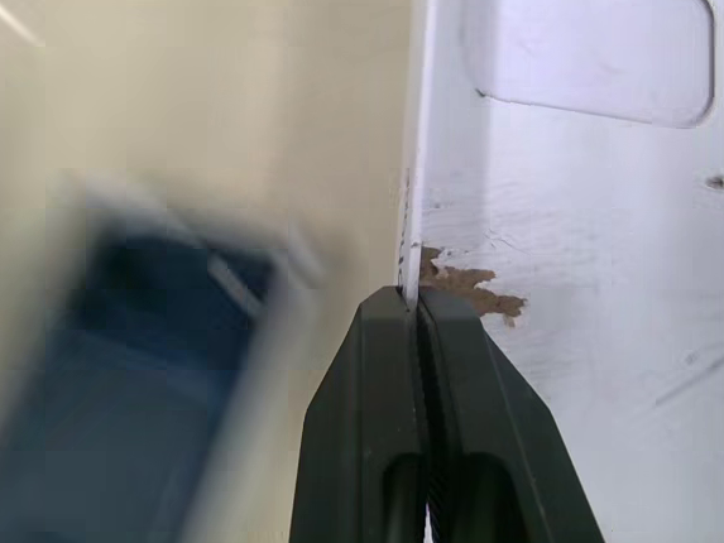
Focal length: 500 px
From where the picture was taken, the white lid at pixel column 597, row 219 is about 12 cm away.
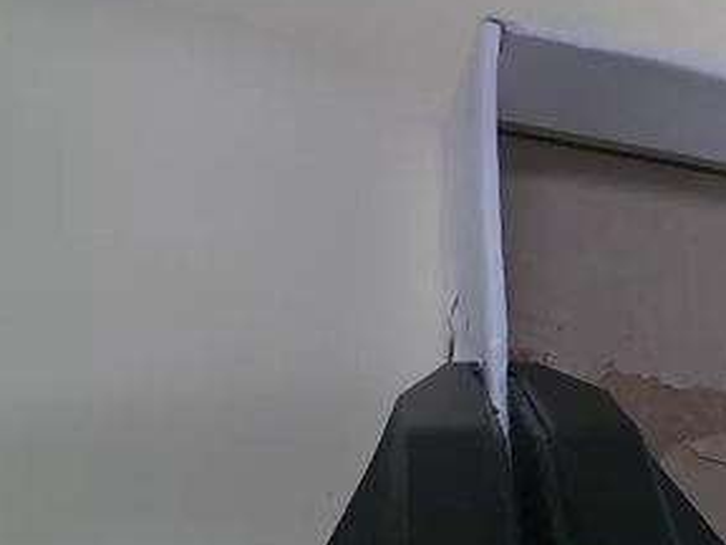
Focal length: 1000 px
From where the picture was taken, point column 621, row 425 is about 8 cm away.
